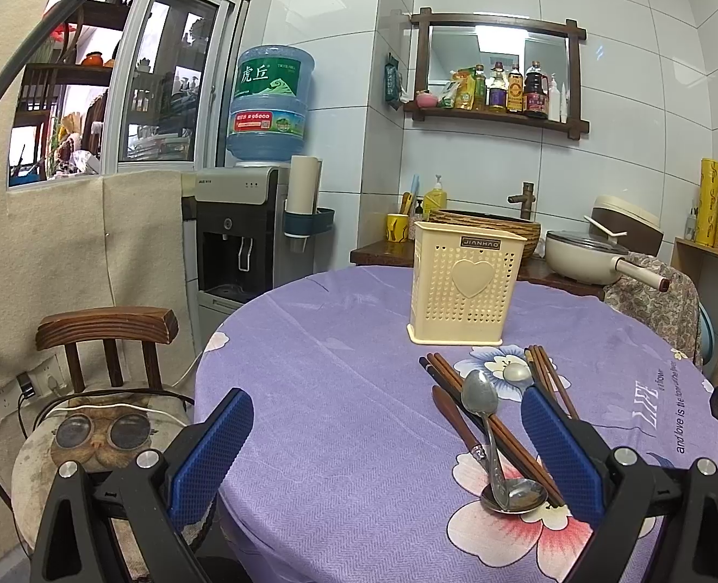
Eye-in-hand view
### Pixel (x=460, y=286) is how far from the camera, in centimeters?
40.7 centimeters

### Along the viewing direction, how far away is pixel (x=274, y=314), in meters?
0.500 meters

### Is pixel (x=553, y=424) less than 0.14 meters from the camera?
Yes

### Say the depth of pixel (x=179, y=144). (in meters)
0.961 meters

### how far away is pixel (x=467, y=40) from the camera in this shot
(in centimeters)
109.9 centimeters

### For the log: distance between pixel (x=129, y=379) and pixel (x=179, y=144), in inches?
31.1 inches

